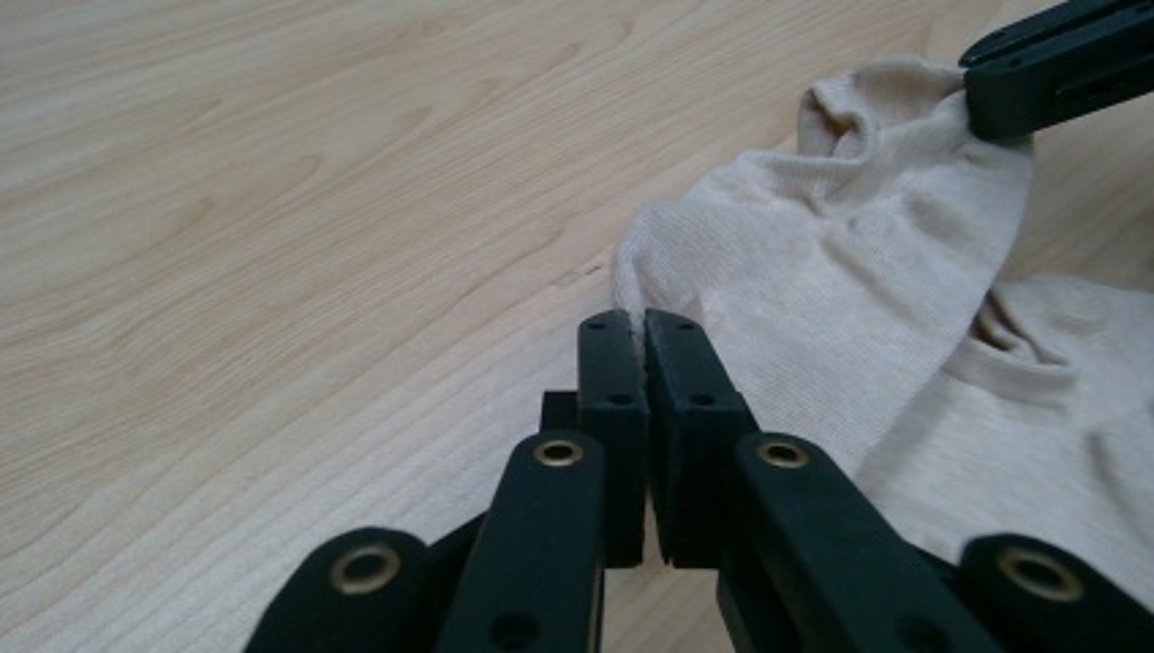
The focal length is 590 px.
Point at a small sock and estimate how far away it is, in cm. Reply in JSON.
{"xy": [828, 251], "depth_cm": 16.7}
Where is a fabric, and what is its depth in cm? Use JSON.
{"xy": [967, 387], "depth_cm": 16.7}
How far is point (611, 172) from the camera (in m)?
0.230
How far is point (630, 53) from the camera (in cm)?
28.1
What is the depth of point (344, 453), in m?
0.162
